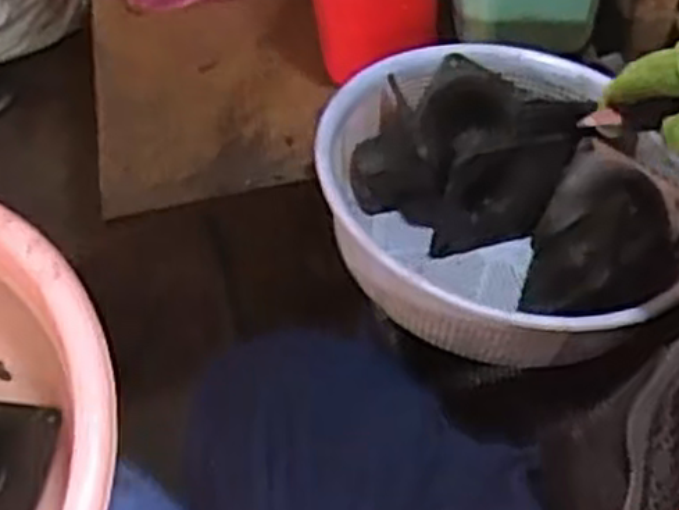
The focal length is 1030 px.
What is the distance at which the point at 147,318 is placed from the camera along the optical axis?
1.420 m

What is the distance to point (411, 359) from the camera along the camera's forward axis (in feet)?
2.296

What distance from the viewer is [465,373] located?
69.8 cm

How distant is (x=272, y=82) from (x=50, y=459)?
1.294 ft

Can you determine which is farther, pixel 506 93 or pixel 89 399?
pixel 506 93

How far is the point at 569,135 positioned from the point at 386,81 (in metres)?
0.136

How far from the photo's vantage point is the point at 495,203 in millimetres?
743

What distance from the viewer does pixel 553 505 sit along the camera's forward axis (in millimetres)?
463

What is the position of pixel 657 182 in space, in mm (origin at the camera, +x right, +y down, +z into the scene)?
(212, -48, 685)

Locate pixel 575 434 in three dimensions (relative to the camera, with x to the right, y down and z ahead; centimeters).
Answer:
(10.0, 7.5, 44.5)

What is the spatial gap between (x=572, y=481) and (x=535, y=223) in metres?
0.341

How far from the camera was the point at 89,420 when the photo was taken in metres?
0.649

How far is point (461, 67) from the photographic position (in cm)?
75.3

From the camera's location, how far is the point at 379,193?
0.746 meters

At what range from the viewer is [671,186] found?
2.233 ft

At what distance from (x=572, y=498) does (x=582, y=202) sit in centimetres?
31.4

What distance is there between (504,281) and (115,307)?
2.614ft

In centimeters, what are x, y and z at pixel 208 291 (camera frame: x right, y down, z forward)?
(-17.7, 4.8, 141.9)

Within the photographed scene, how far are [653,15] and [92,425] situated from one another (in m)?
0.565
